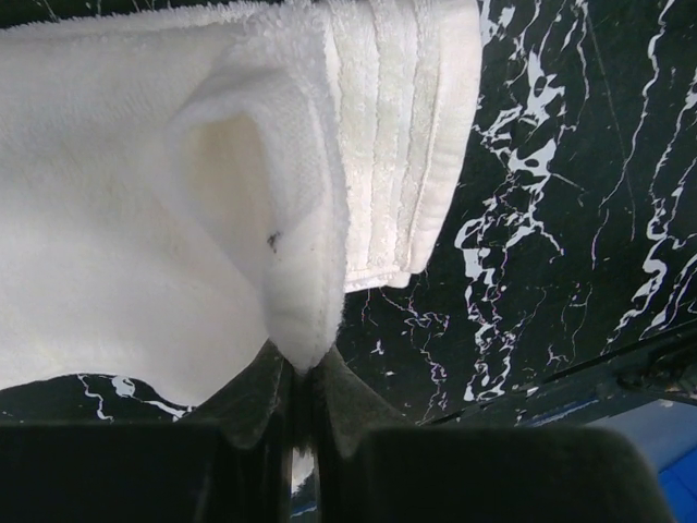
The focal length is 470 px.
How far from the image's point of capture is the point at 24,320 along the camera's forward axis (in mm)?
199

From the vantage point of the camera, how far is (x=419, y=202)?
22.9cm

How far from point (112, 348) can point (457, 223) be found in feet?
0.630

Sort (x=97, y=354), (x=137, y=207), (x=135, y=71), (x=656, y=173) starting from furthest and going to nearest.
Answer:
(x=656, y=173), (x=97, y=354), (x=137, y=207), (x=135, y=71)

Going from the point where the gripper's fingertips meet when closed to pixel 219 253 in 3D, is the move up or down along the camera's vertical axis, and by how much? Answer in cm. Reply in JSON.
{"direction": "up", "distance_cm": 2.3}

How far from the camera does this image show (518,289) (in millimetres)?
329

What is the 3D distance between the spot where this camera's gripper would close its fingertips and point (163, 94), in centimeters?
9.2

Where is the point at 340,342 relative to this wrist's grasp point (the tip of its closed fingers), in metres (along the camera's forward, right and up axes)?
(0.152, 0.009, -0.031)

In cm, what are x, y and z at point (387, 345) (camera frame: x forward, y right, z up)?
(32.1, 2.5, -5.7)

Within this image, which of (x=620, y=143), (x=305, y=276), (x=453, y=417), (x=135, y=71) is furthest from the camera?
(x=620, y=143)

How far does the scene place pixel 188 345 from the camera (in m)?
0.214

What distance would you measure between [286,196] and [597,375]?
44.9 cm

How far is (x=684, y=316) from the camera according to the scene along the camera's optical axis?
1.453ft

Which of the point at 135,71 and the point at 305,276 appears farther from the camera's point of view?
the point at 135,71

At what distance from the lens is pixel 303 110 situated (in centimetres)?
11.3

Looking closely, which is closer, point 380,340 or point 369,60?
point 369,60

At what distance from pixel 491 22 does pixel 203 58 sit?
0.119 metres

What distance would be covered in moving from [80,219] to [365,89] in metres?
0.124

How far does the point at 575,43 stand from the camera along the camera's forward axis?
21.8 centimetres

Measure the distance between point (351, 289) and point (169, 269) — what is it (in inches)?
3.91

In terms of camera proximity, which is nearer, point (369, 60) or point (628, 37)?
point (369, 60)

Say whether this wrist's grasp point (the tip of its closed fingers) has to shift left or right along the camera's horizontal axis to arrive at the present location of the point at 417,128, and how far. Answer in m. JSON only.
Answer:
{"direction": "right", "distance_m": 0.043}

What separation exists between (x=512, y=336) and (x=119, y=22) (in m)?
0.325

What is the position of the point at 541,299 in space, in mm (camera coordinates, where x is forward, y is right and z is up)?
(346, 137, -27)

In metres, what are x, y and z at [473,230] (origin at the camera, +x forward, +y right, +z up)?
(0.275, 0.070, 0.018)

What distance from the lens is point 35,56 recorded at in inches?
5.65

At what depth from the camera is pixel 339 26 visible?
169 millimetres
